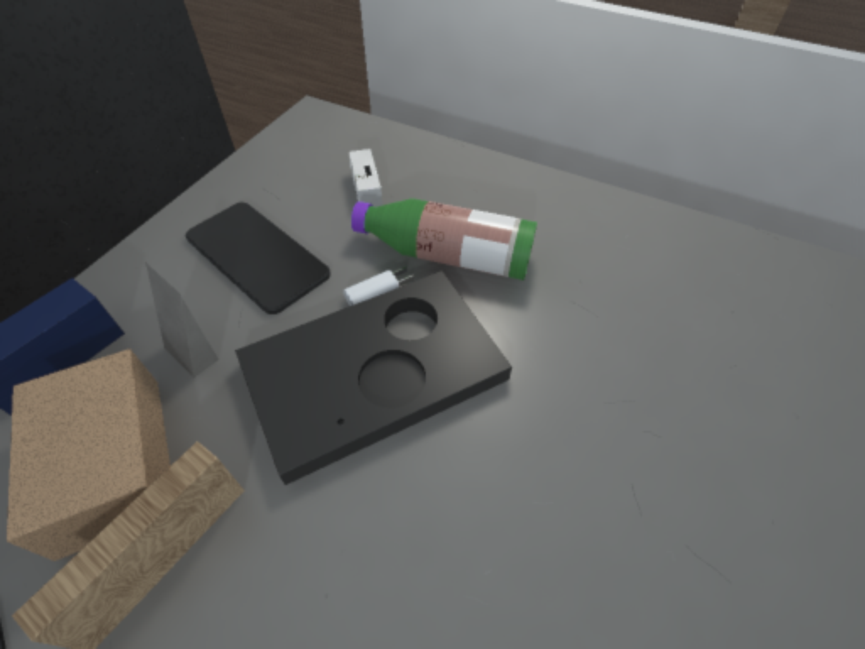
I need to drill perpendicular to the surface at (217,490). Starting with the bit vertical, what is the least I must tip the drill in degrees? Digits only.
90
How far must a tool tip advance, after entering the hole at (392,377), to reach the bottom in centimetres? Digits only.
0.7
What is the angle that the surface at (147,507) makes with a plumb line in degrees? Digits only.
89
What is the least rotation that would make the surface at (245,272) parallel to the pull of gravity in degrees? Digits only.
90
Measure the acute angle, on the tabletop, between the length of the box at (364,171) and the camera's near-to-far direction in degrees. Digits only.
13
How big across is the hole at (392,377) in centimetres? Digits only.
5.4
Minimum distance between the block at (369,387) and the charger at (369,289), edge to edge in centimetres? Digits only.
0.5
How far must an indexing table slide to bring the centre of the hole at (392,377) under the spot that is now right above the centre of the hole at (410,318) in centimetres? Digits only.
6.2
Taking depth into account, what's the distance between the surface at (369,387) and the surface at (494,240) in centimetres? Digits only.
17.3
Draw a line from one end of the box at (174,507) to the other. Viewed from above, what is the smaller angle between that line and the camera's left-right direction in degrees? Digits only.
55
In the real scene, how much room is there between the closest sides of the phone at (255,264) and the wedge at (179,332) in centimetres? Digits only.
5.8
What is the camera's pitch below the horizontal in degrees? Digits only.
53
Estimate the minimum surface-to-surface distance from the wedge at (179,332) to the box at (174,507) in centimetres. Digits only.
9.7
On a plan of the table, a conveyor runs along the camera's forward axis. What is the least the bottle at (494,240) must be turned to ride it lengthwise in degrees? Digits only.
74
